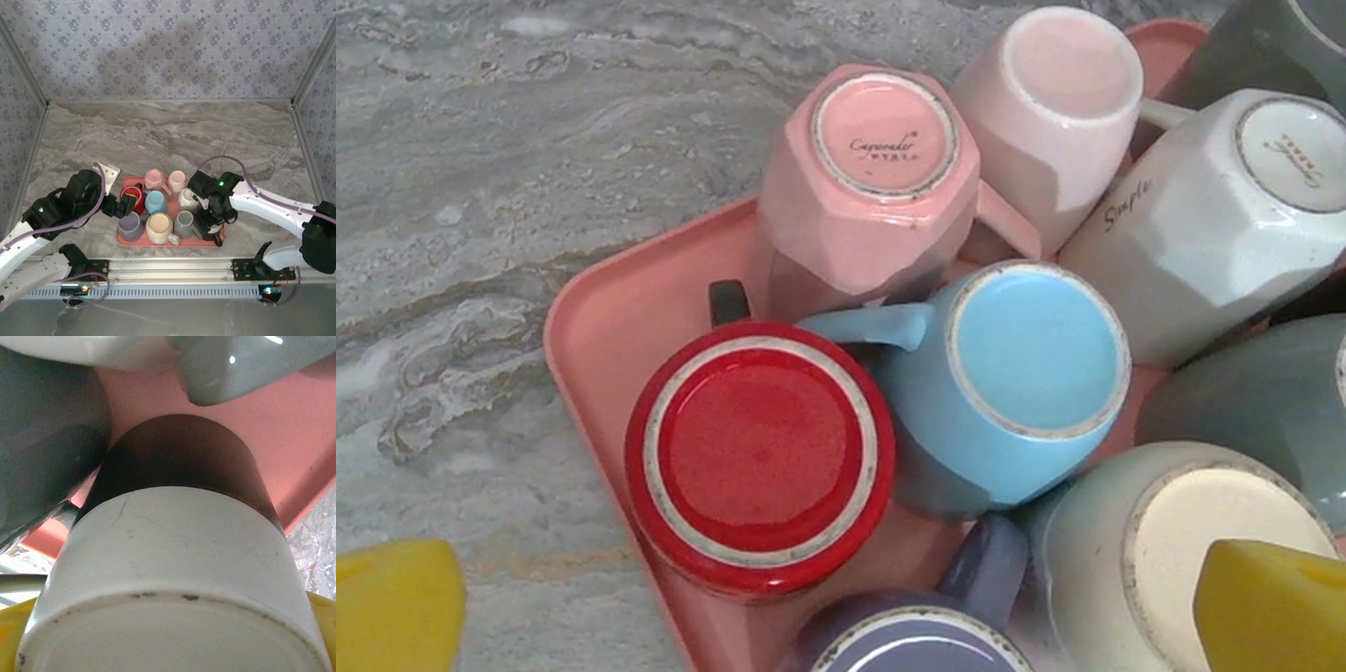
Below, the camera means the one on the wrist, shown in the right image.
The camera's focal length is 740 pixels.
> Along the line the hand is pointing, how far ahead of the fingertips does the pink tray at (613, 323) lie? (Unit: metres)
0.213
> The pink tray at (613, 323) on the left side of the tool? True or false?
true
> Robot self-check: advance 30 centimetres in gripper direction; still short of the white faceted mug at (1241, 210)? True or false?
false
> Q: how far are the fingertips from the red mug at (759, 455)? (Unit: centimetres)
12.9
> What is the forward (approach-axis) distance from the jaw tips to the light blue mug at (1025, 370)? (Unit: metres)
0.120
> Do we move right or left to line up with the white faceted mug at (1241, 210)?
right
